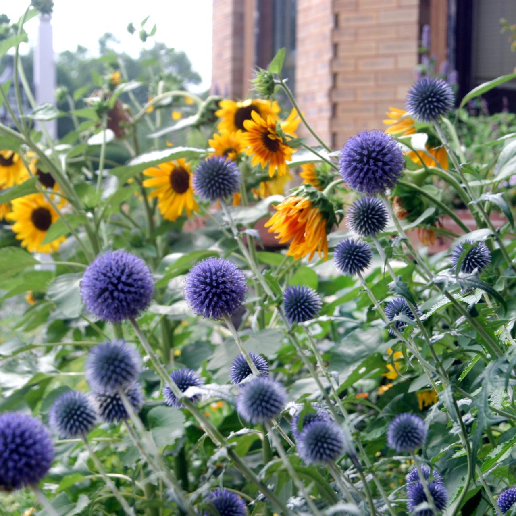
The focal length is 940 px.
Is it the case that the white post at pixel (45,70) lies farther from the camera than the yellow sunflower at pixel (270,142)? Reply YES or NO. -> YES
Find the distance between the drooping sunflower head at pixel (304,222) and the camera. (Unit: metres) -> about 1.182 m
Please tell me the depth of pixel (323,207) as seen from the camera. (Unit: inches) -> about 45.9 in
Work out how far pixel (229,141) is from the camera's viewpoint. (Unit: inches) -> about 60.3 in
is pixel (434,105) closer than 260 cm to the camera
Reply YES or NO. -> YES
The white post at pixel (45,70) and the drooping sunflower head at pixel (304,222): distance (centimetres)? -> about 234.2 cm
